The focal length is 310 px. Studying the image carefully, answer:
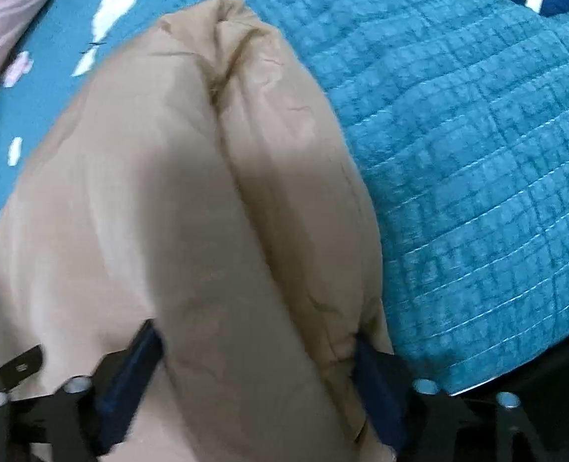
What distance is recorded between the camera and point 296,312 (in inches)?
4.47

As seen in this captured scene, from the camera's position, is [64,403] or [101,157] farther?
[101,157]

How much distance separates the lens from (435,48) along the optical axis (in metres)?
0.121

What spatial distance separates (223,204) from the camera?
4.14 inches

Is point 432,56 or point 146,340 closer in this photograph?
point 146,340

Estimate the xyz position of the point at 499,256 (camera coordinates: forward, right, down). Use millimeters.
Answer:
(120, 103, 10)

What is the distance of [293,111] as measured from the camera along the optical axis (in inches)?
4.83

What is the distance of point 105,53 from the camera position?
0.187 meters

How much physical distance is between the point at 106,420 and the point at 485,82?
19.7 centimetres

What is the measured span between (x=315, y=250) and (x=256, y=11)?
0.467 feet

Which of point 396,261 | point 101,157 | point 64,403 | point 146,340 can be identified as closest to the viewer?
point 64,403

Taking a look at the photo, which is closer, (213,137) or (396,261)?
(213,137)

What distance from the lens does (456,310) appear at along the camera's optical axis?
13.2 centimetres

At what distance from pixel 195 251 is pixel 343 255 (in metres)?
0.054

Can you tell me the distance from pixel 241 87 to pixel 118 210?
0.249 ft

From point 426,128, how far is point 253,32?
0.094 m

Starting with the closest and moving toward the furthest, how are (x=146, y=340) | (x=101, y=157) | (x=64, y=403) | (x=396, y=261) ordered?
(x=64, y=403)
(x=146, y=340)
(x=101, y=157)
(x=396, y=261)

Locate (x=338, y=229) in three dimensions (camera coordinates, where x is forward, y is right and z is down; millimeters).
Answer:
(115, 21, -1)

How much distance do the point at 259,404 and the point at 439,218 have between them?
0.111m

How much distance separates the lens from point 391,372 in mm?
82

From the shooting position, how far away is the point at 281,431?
9.0 centimetres

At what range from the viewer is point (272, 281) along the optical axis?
0.370 feet

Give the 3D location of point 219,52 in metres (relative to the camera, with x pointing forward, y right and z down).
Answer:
(0.124, -0.028, -0.084)
